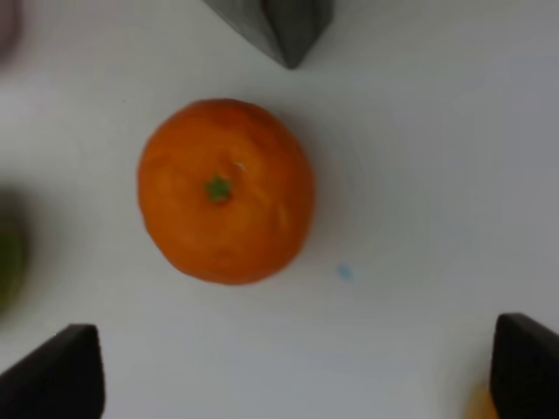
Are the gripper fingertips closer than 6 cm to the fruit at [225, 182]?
No.
